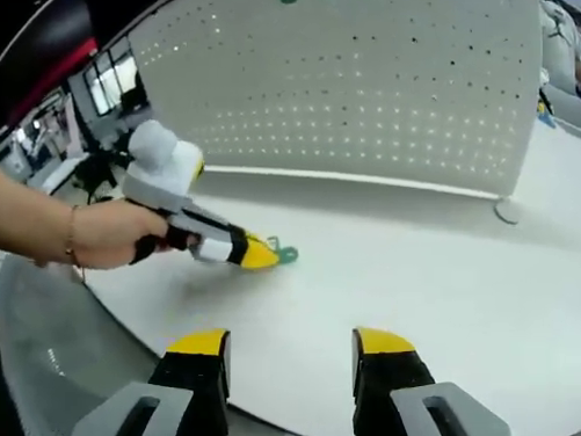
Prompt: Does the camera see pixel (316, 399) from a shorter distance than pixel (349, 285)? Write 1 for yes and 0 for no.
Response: 1

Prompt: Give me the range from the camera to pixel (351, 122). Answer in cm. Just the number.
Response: 33.4

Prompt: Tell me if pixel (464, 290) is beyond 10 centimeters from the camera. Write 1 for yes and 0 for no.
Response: 1

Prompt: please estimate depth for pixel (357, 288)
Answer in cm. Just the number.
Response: 25.6

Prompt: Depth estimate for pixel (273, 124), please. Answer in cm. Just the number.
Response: 38.8

